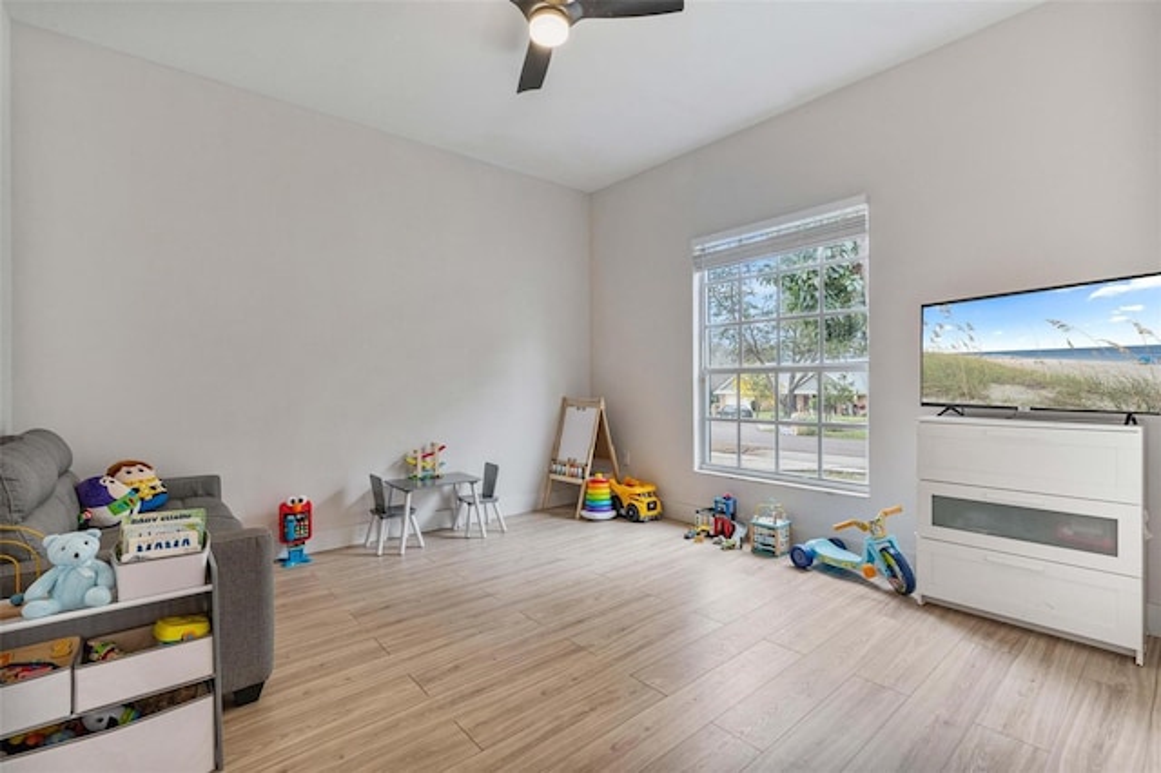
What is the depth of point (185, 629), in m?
1.622
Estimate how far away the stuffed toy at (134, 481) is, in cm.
281.0
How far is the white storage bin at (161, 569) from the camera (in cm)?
156.5
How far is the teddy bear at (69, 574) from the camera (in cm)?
148.8
